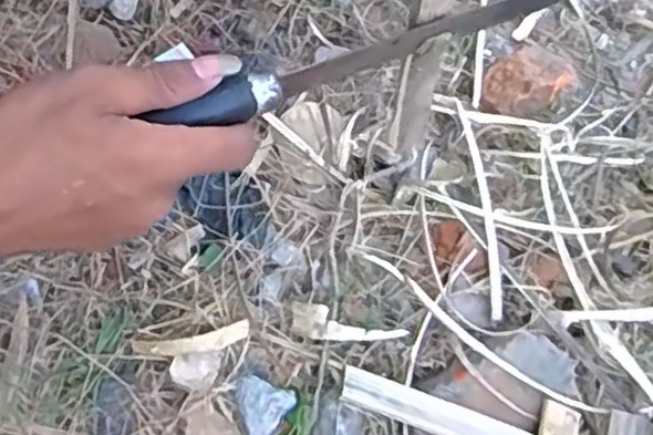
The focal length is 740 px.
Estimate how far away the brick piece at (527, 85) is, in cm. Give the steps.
Edges: (481, 80), (576, 79)
Actual size ≈ 6.4 cm
Size in the image = √((576 − 481)² + (80 − 79)²) = 95 px
Depth = focal length × actual size ÷ size in the image = 740 × 6.4 ÷ 95 = 49.9 cm
